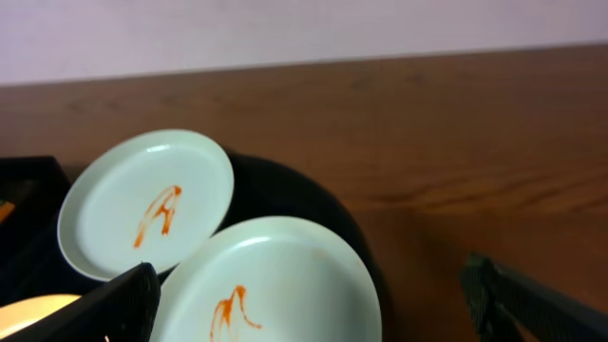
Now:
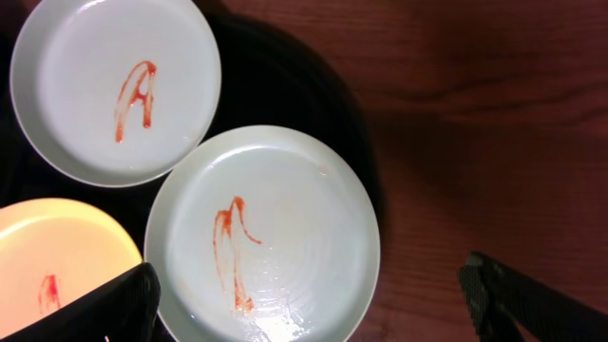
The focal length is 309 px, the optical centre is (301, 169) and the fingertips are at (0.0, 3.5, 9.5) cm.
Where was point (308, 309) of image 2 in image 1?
out of view
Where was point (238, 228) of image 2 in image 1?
[238, 315]
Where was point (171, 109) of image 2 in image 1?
[188, 219]
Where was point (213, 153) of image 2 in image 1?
[219, 247]
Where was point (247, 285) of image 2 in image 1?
out of view
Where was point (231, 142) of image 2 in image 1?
[237, 235]
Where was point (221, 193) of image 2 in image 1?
[224, 284]
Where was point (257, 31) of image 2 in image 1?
[263, 163]
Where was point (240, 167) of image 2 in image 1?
[244, 259]
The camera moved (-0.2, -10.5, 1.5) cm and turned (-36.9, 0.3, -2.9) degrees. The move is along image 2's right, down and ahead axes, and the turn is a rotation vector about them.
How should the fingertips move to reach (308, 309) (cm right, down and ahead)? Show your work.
In image 1: out of view, so can't triangulate
Depth ≈ 23.7 cm
Right of the camera = (x - centre x) · depth / focal length = (308 - 301) · 23.7 / 309 = 0.5 cm
Down from the camera = (y - centre y) · depth / focal length = (309 - 169) · 23.7 / 309 = 10.7 cm
From the fingertips = (right, down, depth) - fingertips = (0.5, 10.7, 23.7) - (0.0, 3.5, 9.5) = (0.5, 7.2, 14.2) cm
Would closing now pinch that exact spot? no
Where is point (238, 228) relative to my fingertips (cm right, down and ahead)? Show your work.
In image 1: (238, 315)
Lens distortion: small
Corrected for the turn = (238, 315) rotated by (36.9, -0.3, 2.9) degrees = (239, 102)
Disparity in y = 102 - 228 = -126 px
Pixels from centre = 102 - 169 = -67 px
Depth = (focal length · move down - pixels from centre · move ahead) / disparity = (309 · (-10.5) - (-67) · 1.5) / (-126) = (-3244.5 - (-100.5)) / (-126) = -3144 / (-126) = 25.0 cm
Right of the camera = (x - centre x) · depth / focal length = (238 - 301) · 25.0 / 309 = -5.1 cm
Down from the camera = (y - centre y) · depth / focal length = (228 - 169) · 25.0 / 309 = 4.8 cm
From the fingertips = (right, down, depth) - fingertips = (-5.1, 4.8, 25.0) - (0.0, 3.5, 9.5) = (-5.1, 1.3, 15.5) cm
Would closing now pinch that exact spot? no
